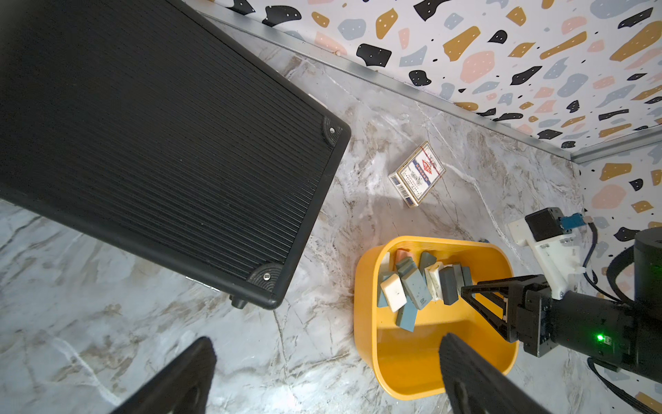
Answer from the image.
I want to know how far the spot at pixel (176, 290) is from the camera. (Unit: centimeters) About 23.3 centimeters.
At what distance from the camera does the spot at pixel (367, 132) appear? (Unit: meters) It's roughly 0.348 meters from the lens.
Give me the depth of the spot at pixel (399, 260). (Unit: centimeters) Roughly 32.2 centimeters.
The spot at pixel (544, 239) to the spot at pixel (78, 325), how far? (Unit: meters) 0.466 meters
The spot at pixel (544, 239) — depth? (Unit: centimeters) It's roughly 25.7 centimeters from the lens.
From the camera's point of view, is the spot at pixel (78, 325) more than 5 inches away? yes
